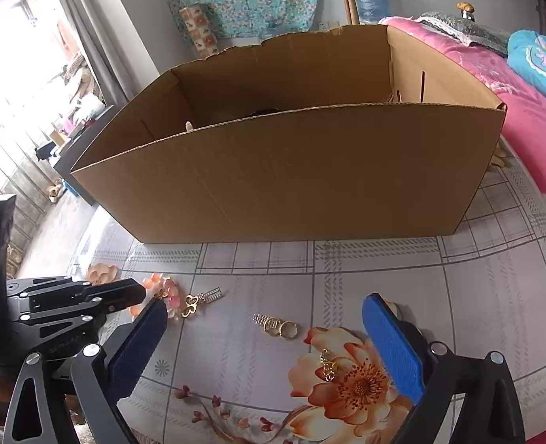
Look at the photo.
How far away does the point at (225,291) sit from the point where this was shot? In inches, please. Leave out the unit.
7.1
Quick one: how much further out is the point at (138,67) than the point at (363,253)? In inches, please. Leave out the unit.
44.6
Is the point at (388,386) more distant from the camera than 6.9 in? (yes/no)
No
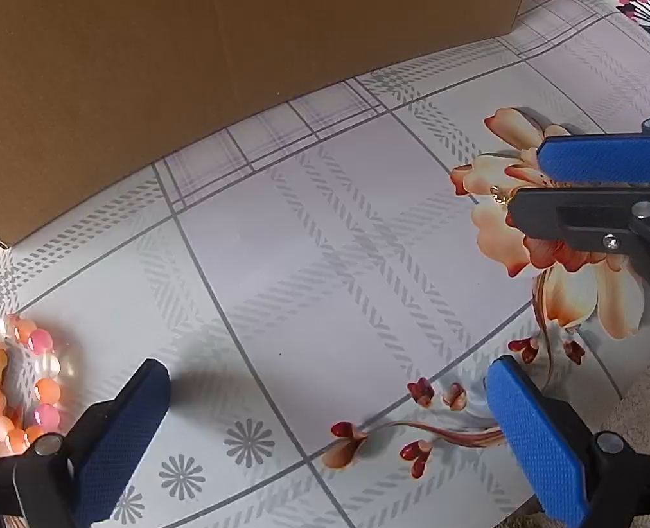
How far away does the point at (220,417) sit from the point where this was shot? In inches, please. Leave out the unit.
4.4
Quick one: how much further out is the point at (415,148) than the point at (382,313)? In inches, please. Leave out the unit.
1.1
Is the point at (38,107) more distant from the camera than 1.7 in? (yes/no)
Yes
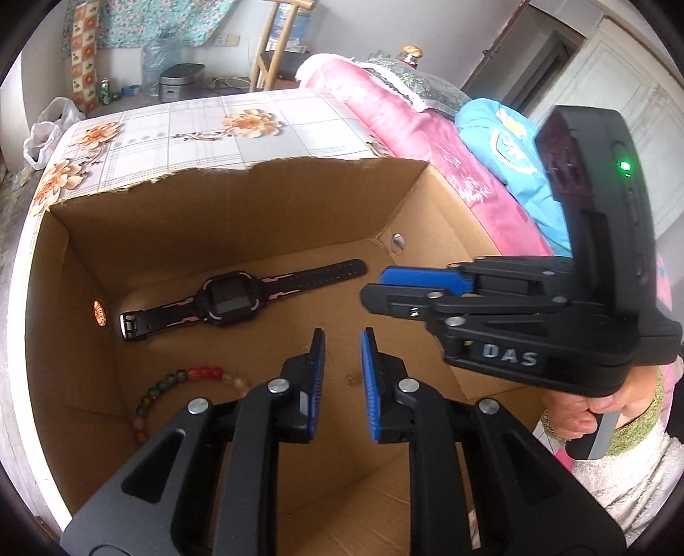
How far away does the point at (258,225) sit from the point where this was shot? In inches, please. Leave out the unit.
7.5
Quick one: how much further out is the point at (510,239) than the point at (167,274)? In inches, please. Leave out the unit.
7.5
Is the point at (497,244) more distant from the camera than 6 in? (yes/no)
Yes
